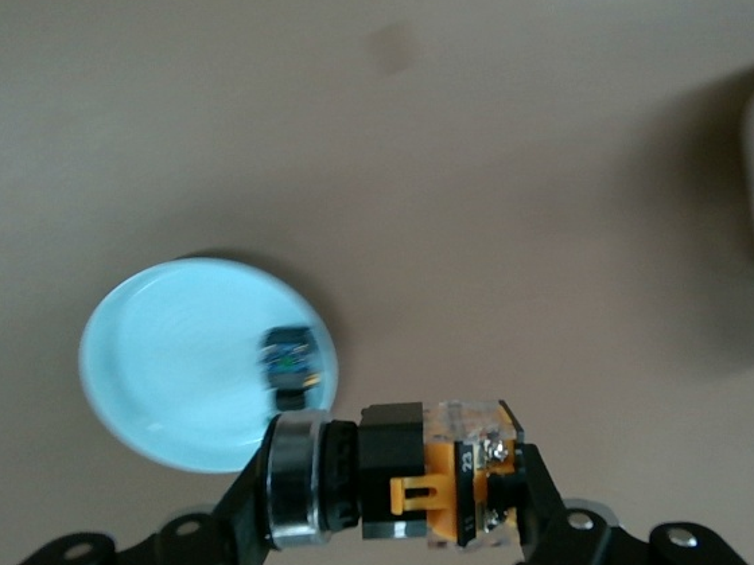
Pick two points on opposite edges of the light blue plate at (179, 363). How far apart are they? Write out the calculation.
Actual size ≈ 18.6 cm
Opposite edges: (107, 427), (300, 295)
Apparent size = √((300 - 107)² + (427 - 295)²) = 234 px
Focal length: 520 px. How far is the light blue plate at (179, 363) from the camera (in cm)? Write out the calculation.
Depth = focal length × actual size / apparent size = 520 × 18.6 / 234 = 41.3 cm
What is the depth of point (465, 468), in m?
0.131
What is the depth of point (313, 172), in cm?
37.2
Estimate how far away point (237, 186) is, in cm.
37.0
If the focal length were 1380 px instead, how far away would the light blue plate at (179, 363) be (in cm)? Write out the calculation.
Depth = focal length × actual size / apparent size = 1380 × 18.6 / 234 = 109.7 cm
